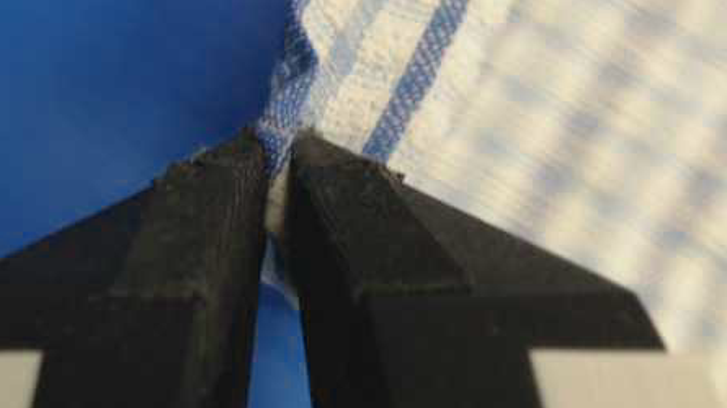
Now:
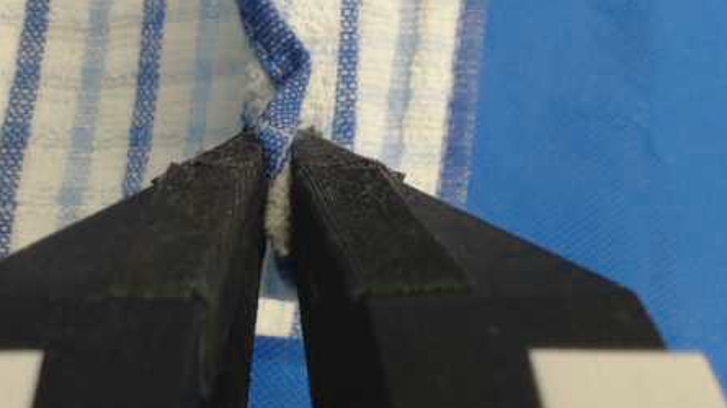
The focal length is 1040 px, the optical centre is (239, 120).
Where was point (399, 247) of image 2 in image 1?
on the gripper
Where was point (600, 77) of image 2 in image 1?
out of view
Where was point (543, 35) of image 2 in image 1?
out of view
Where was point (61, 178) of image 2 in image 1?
out of view
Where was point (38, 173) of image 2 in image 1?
out of view
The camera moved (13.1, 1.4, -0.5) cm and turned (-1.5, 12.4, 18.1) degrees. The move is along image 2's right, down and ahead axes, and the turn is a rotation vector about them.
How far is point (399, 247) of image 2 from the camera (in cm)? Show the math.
Match in image 1: it moves with the camera, so can't triangulate
Estimated depth ≈ 9.4 cm
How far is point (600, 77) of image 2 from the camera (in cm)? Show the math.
Match in image 1: out of view, so can't triangulate
Estimated depth ≈ 23.8 cm
